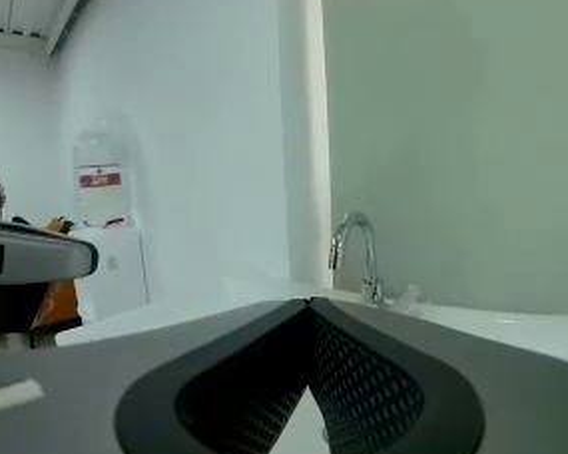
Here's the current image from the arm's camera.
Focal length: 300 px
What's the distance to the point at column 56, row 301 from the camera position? Approximately 180.2 cm
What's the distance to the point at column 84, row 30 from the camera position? Approximately 197.4 cm
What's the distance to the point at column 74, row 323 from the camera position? Approximately 197.1 cm
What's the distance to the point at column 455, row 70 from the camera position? Approximately 54.6 cm
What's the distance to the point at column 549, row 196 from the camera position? Approximately 48.4 cm
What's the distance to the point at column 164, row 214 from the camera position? Approximately 120.8 cm
